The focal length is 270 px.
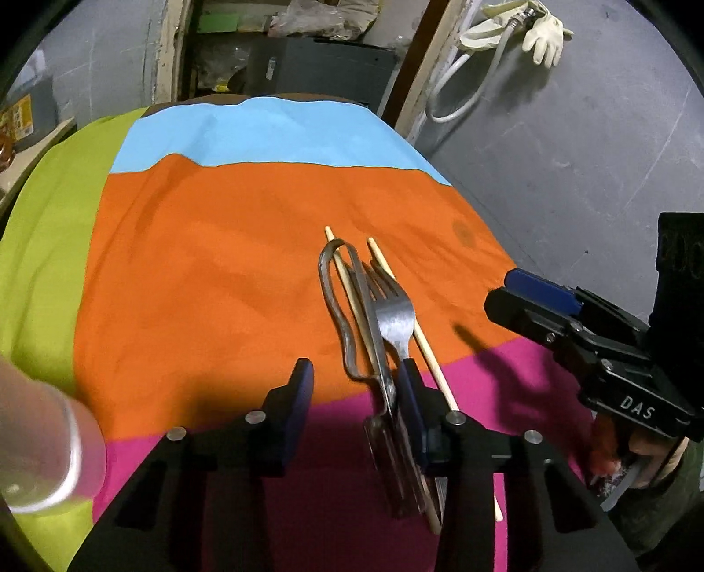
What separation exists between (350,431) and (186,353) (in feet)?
0.270

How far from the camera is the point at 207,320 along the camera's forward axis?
117 mm

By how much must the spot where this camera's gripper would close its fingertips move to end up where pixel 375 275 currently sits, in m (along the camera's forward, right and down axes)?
(0.032, 0.013, -0.048)

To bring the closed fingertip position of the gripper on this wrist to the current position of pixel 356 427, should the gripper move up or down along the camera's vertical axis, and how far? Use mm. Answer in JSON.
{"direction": "down", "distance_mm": 23}

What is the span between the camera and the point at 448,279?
185 millimetres

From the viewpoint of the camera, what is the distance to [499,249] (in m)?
0.237

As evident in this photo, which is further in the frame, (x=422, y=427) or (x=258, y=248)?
(x=258, y=248)

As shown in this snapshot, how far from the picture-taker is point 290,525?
77 millimetres

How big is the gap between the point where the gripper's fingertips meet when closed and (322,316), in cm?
3.1

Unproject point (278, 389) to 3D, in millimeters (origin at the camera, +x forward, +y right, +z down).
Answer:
(91, -27, 33)

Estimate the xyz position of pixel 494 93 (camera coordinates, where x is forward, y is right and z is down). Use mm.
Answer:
(540, 414, -598)

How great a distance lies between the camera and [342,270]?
0.160 meters

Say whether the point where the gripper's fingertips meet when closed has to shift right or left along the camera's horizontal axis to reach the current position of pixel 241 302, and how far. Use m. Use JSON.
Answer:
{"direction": "left", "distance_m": 0.056}

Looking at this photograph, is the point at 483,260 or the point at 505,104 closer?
the point at 483,260

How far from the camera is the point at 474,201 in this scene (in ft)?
2.442

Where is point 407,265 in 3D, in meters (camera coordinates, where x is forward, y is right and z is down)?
(0.181, 0.037, -0.021)

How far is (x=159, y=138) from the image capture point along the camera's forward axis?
0.171 m

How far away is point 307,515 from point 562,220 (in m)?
0.750

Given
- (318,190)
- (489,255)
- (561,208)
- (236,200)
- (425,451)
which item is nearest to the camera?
(425,451)

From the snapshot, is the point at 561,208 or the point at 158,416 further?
the point at 561,208

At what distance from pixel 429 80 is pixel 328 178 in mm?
707

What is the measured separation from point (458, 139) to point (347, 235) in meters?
0.789

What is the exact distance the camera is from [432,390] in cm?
9.3

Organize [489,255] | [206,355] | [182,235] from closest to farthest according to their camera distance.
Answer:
[206,355]
[182,235]
[489,255]

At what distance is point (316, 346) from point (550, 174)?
72.5 cm

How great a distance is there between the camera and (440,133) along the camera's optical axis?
0.757m
